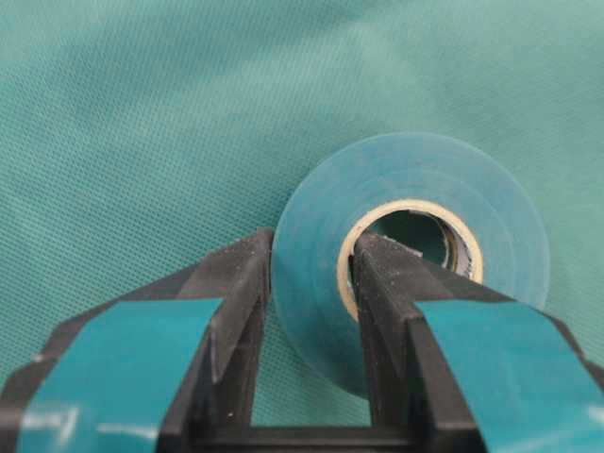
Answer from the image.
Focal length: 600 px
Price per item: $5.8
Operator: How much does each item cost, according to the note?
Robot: Each item costs $5.8.
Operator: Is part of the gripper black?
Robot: Yes, it is.
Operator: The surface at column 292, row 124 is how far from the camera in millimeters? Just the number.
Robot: 172
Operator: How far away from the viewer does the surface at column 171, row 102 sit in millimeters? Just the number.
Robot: 171
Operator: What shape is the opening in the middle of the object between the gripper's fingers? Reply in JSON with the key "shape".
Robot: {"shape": "round"}
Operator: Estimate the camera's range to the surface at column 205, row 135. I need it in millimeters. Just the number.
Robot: 172
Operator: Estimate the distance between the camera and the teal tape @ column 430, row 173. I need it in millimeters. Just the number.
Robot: 154
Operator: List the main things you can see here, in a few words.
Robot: Roll of tape, gripper fingers, teal cloth
